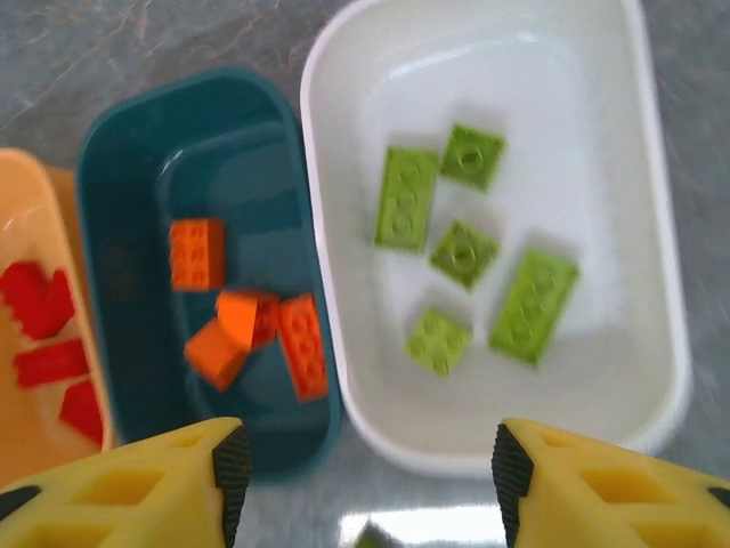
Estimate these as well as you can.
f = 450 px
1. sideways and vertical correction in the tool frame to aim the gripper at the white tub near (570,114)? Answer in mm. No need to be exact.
right 115, up 42
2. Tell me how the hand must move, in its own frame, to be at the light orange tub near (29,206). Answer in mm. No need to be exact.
left 294, down 44, forward 297
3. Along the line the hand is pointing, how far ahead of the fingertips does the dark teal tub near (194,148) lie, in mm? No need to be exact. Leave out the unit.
268
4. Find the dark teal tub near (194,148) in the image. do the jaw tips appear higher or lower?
lower
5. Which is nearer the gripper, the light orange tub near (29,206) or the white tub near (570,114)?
white tub
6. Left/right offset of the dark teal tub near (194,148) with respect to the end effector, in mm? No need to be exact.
left 131
